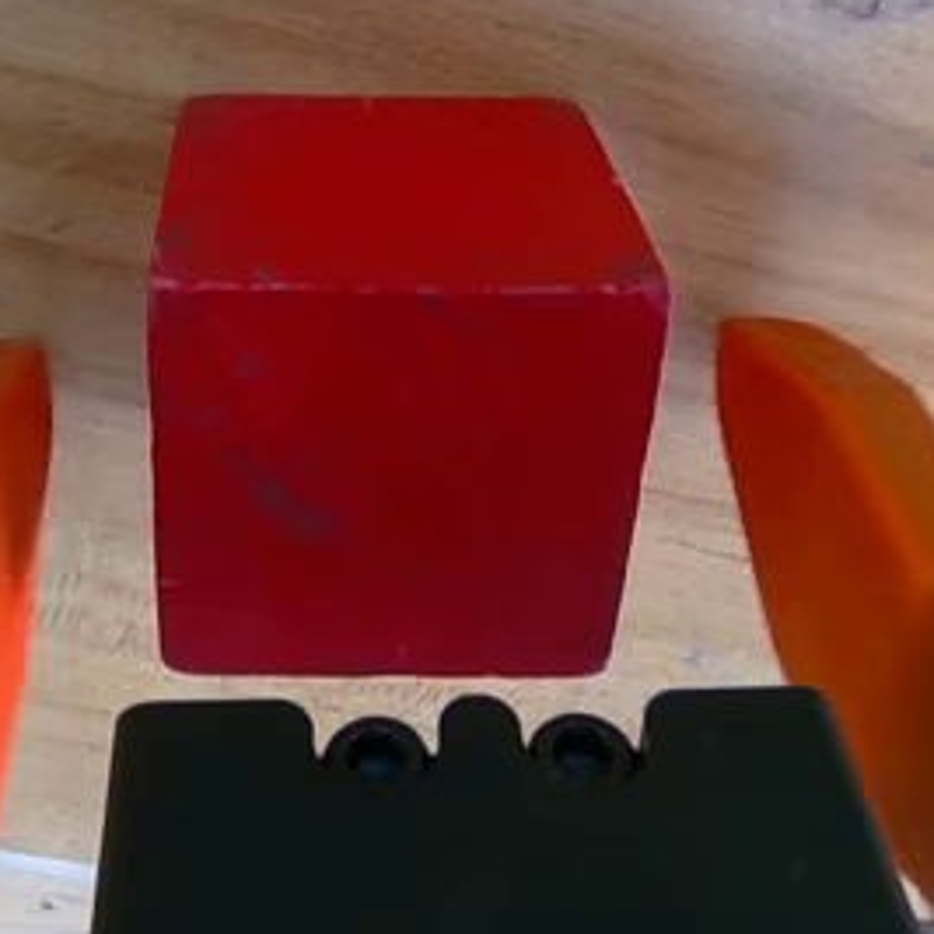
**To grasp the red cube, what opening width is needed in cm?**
Around 3.9 centimeters across.

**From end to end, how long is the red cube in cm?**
Around 5.5 centimeters, longest side.

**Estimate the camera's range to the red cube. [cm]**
Estimated at 10.8 centimeters.

